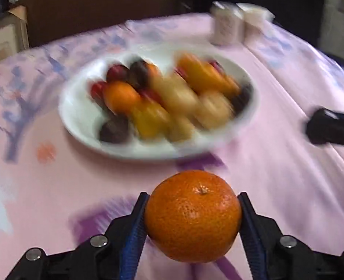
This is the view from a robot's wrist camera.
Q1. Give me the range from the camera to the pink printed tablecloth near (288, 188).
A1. Around 20.6 cm.

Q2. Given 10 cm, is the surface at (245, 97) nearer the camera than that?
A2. No.

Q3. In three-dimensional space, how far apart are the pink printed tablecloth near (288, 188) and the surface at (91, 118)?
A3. Around 24.6 cm.

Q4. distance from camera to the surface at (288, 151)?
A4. Around 24.1 cm.

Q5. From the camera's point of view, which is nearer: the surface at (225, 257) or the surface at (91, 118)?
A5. The surface at (225, 257).

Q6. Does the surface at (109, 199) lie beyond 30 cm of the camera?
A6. No.

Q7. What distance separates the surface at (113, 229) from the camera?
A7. Around 9.0 cm.

